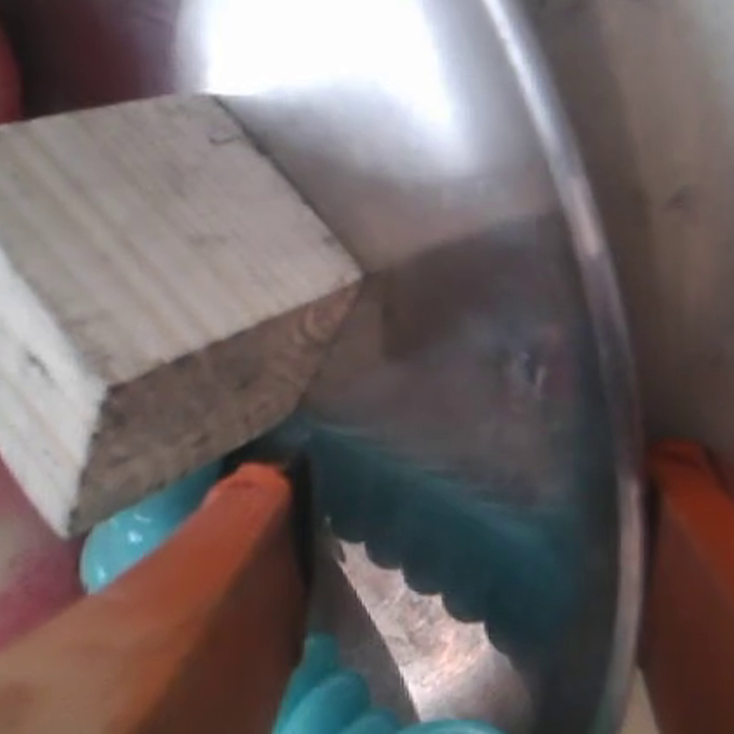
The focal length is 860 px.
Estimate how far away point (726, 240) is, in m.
0.108
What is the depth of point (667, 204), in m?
0.111
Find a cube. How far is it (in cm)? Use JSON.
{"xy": [117, 298], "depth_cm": 13.1}
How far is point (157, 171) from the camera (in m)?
0.146
